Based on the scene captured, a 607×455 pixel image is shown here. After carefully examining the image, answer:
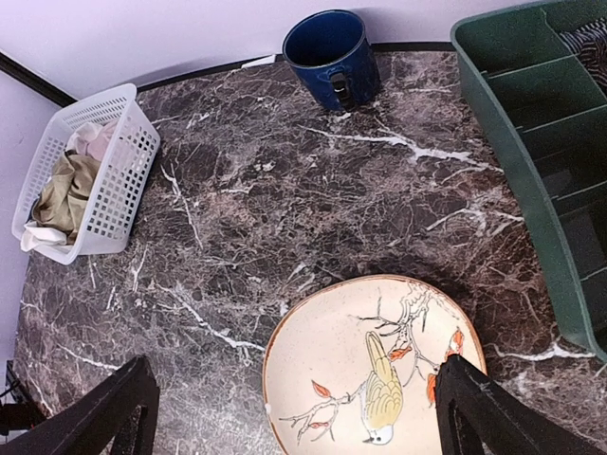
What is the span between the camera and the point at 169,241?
410 mm

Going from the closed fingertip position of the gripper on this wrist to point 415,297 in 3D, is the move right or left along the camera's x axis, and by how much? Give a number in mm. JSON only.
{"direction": "right", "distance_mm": 100}

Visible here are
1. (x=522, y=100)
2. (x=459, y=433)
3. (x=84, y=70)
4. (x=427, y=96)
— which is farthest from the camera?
(x=84, y=70)

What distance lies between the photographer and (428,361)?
0.790 ft

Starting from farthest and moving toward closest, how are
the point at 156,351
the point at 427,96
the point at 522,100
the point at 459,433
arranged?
the point at 156,351 → the point at 427,96 → the point at 522,100 → the point at 459,433

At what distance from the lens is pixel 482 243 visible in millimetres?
257

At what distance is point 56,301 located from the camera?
0.51 meters

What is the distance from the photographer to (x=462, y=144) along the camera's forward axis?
28.7cm

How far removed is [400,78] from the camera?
13.22 inches

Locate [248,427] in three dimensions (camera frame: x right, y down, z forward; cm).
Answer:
(-4.9, 21.1, 29.6)

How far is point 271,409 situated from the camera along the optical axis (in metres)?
0.27

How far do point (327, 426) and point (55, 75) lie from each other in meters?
0.90

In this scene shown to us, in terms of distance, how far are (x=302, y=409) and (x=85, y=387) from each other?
39.2cm

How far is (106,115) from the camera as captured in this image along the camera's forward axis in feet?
1.52

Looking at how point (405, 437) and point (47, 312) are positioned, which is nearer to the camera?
point (405, 437)

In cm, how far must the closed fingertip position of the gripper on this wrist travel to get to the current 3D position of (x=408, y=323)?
19.1

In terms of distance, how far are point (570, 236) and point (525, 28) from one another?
0.21 m

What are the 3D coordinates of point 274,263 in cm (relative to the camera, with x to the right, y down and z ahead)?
(-2.1, 3.7, 33.7)

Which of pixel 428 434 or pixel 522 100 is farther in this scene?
pixel 522 100

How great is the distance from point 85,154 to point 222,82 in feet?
0.81

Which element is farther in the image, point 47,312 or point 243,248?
point 47,312

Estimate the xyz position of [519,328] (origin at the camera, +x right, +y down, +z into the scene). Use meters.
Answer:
(0.192, 0.086, 0.223)

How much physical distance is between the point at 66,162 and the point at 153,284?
24.8 cm

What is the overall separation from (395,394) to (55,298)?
62.2 centimetres

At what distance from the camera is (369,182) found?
31.8 centimetres

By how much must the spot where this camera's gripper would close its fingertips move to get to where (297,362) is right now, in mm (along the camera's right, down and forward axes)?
(2, 73, 190)

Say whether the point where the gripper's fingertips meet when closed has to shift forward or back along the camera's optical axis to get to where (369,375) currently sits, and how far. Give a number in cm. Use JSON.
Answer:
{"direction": "forward", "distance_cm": 16.3}
